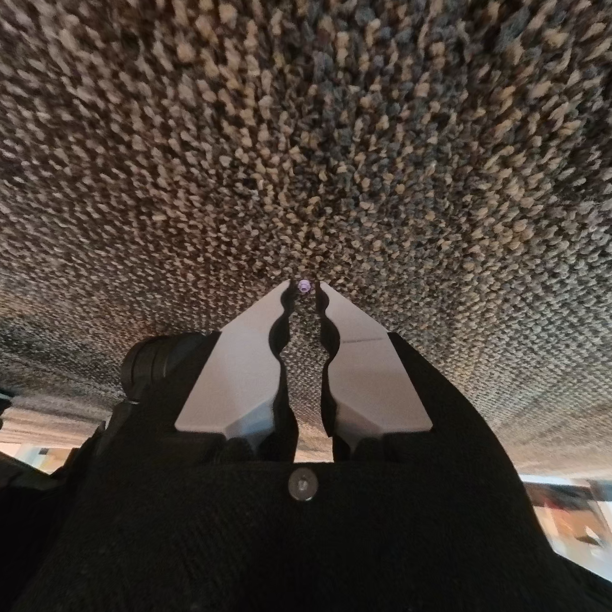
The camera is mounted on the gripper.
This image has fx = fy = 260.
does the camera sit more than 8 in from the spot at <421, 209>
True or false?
false

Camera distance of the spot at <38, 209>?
4.9 in.

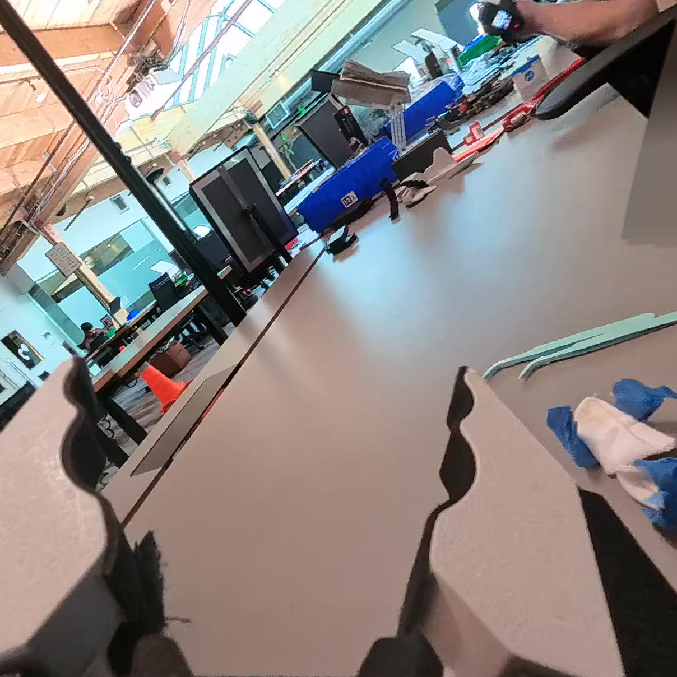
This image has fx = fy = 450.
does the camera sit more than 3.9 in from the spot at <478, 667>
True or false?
false

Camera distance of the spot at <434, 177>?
39.3 in.

